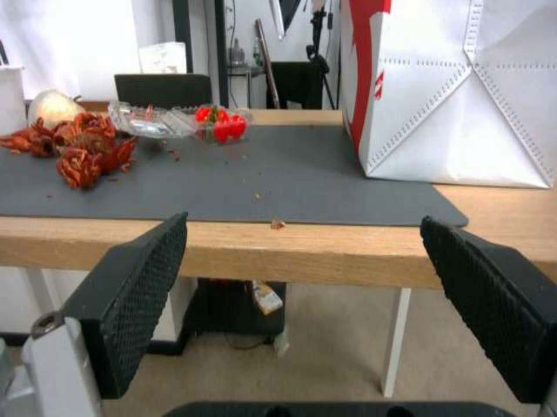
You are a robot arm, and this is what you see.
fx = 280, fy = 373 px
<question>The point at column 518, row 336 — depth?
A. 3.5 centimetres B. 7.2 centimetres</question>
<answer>B. 7.2 centimetres</answer>
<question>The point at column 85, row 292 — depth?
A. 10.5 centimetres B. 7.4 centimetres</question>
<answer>B. 7.4 centimetres</answer>
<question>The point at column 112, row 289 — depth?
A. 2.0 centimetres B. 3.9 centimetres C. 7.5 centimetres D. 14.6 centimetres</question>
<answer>C. 7.5 centimetres</answer>
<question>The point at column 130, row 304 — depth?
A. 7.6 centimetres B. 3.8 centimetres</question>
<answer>A. 7.6 centimetres</answer>
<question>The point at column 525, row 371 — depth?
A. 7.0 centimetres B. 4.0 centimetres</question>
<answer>A. 7.0 centimetres</answer>
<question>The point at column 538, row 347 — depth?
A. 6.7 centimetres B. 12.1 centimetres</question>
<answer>A. 6.7 centimetres</answer>
